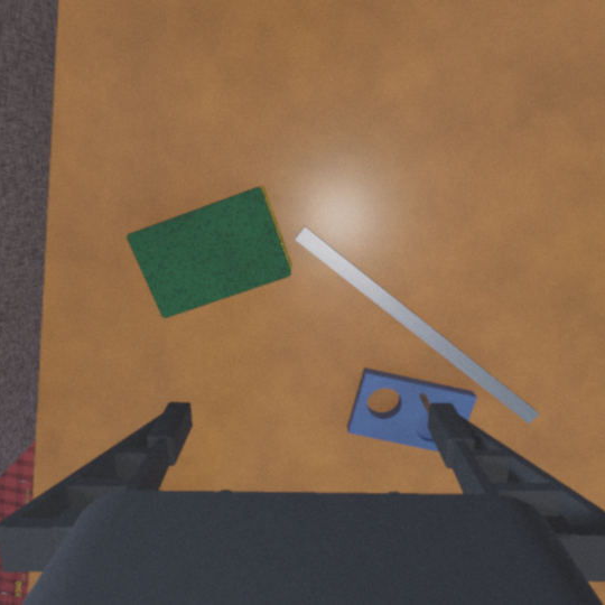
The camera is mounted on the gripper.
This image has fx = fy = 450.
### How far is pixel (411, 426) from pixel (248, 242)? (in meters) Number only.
0.200

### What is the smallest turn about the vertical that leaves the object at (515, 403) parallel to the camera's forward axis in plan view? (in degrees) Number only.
52

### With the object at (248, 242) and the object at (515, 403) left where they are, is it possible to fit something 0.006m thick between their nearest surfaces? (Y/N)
Y

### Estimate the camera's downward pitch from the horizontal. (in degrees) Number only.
74

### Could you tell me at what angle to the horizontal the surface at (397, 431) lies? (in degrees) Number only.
0

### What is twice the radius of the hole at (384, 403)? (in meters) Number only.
0.028

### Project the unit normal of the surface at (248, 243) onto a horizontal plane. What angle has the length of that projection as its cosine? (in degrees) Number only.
90

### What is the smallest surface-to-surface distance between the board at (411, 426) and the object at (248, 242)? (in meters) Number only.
0.101

